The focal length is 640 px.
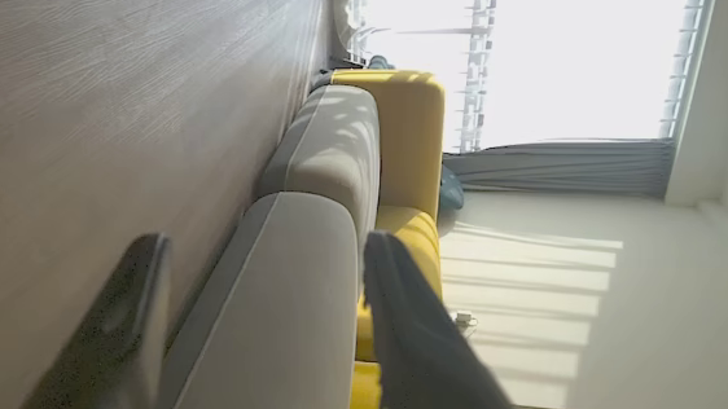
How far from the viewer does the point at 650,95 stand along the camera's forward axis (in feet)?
13.804

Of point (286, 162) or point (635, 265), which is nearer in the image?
point (286, 162)

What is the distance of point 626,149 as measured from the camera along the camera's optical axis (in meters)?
4.301

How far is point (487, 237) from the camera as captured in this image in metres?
3.738

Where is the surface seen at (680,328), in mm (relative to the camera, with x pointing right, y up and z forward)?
(1479, -580, 3197)

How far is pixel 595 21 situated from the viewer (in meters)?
4.012

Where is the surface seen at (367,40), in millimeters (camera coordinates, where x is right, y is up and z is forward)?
(11, 1045, 4010)

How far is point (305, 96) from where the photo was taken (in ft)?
9.982

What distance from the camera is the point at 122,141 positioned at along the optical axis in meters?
1.072

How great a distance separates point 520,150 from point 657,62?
978 mm

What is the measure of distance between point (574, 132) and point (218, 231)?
319.1 centimetres

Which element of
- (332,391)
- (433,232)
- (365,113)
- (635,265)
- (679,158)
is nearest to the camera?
(332,391)

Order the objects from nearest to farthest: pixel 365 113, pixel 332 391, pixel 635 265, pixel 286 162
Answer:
pixel 332 391, pixel 286 162, pixel 365 113, pixel 635 265

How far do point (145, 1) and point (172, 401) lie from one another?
2.415 ft

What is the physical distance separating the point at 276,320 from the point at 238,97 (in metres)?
0.770

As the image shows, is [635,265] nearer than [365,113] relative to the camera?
No

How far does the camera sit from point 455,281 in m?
3.268

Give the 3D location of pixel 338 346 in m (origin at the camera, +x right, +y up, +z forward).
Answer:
(-0.061, -0.313, 1.420)

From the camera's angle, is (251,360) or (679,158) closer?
(251,360)

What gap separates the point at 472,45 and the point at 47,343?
3.576 metres

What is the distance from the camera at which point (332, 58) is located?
3893 millimetres

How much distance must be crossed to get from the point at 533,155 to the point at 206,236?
10.215 ft

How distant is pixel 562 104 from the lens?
13.819 ft
